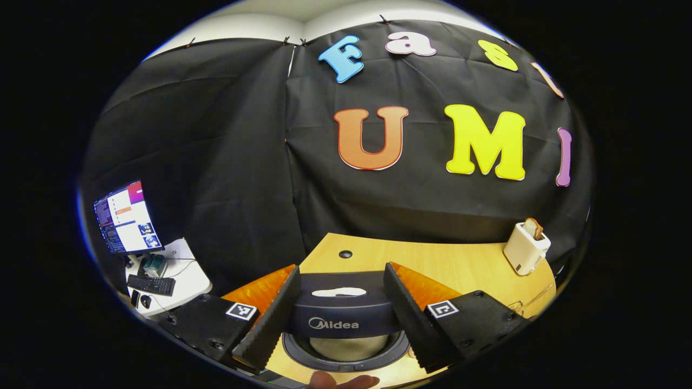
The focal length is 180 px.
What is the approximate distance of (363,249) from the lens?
0.660m

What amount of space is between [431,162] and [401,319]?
58.5 centimetres

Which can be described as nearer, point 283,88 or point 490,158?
point 490,158

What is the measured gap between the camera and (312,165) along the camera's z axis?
2.480 feet

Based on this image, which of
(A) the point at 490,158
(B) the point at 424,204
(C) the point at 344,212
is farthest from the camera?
(C) the point at 344,212

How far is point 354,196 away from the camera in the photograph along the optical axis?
707mm

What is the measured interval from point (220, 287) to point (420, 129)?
1.309m

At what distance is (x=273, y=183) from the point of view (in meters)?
0.803

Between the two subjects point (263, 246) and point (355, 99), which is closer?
point (355, 99)

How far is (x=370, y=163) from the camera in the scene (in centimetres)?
65.7

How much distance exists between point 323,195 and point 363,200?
205 millimetres

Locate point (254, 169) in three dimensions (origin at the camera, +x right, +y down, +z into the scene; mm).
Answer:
(-424, -141, 720)

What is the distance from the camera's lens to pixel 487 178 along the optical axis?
0.444 m

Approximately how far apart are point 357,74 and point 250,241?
1040 millimetres

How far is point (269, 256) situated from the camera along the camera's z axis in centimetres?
85.2

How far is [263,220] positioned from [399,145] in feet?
2.441

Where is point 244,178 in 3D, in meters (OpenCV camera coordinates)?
(-0.465, -0.093, 0.694)

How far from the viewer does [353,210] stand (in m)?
0.739

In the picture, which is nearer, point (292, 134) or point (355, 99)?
point (355, 99)

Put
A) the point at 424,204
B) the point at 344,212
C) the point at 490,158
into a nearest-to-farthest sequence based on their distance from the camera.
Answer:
the point at 490,158 < the point at 424,204 < the point at 344,212

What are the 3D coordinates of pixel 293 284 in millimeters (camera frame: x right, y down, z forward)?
(-42, 81, 118)

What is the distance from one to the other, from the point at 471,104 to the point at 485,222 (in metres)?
0.500

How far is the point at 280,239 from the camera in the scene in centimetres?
88.7
